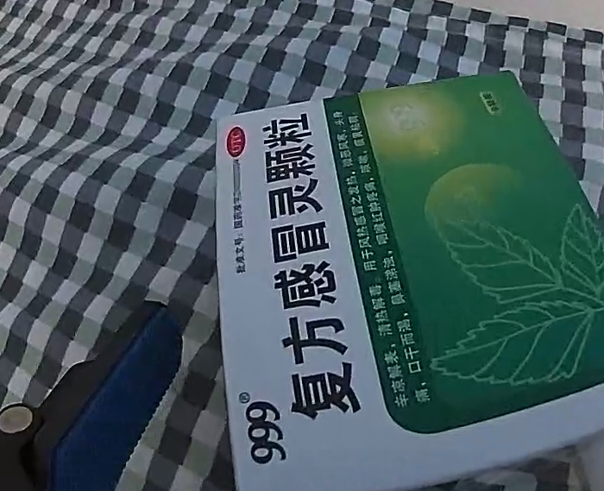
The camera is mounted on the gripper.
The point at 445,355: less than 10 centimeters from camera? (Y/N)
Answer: Y
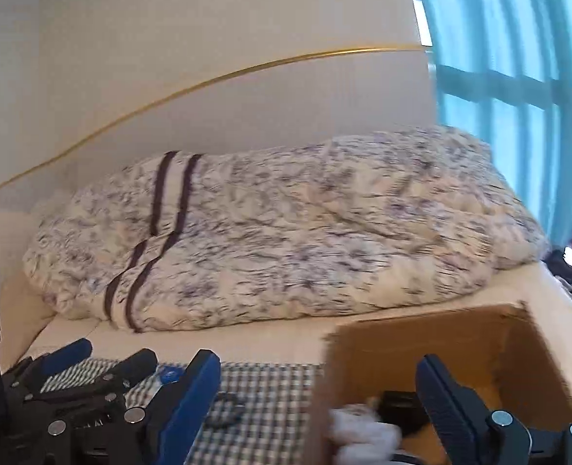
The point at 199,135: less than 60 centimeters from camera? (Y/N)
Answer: N
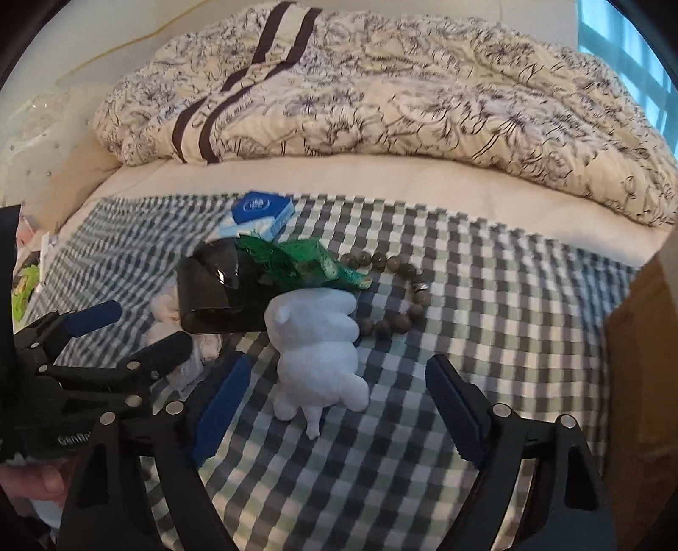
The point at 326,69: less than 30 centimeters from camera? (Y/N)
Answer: N
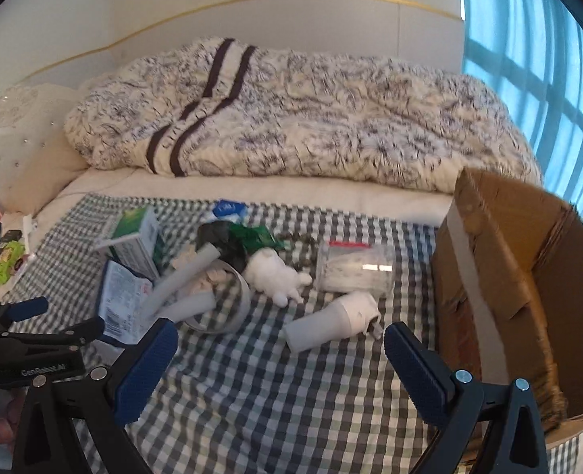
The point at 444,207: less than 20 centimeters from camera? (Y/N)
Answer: N
